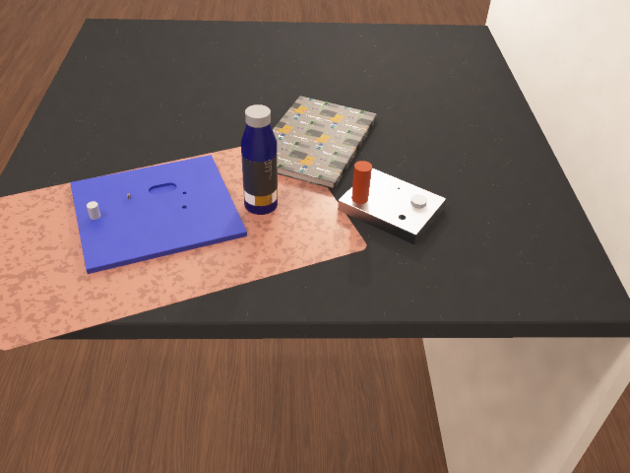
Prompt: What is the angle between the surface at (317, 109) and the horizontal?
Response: 0°

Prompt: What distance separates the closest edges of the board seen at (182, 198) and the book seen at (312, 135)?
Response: 4.5 cm

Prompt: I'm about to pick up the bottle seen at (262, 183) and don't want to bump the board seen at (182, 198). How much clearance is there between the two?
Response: 1.4 cm

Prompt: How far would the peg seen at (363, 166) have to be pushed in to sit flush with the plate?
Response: 5.3 cm

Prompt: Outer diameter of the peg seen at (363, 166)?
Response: 2.3 cm

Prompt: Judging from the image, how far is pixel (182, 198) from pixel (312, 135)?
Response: 22.8 cm

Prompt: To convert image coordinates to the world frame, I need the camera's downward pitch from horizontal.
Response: 43°

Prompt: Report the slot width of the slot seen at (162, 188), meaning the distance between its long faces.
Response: 1.9 cm

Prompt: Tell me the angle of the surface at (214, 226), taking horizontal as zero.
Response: 0°

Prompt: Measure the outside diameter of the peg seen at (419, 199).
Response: 2.1 cm

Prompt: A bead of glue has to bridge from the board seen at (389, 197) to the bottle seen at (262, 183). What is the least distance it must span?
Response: 8.1 cm

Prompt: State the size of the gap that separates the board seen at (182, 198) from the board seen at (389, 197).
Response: 12.8 cm

